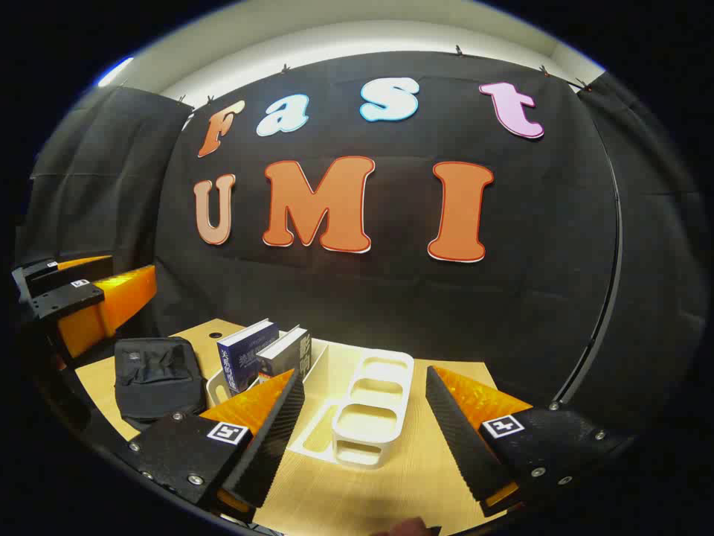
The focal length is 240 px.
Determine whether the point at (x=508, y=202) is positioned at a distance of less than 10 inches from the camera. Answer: No
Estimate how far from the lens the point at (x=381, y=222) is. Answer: Approximately 24.4 inches
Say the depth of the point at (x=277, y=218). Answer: Approximately 27.9 inches
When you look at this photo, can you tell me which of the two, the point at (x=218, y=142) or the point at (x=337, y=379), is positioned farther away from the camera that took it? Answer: The point at (x=218, y=142)
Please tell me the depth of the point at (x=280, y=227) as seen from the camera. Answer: Approximately 28.1 inches
